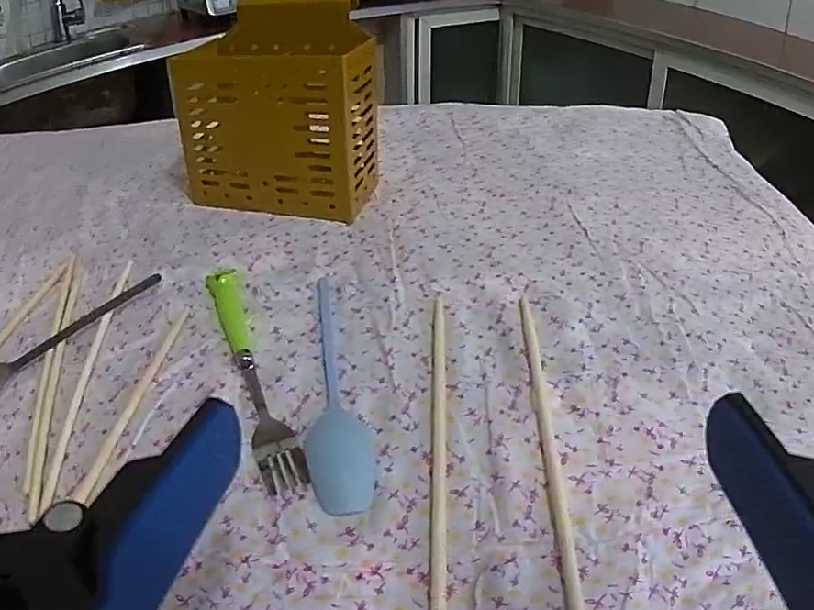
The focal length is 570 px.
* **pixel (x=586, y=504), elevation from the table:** 0mm
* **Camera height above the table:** 223mm
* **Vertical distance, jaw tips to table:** 123mm
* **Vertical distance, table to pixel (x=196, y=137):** 60mm
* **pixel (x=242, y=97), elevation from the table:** 95mm
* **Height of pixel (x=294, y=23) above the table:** 136mm
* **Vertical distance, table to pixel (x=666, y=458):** 0mm
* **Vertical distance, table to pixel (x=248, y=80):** 108mm
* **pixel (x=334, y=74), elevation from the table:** 113mm
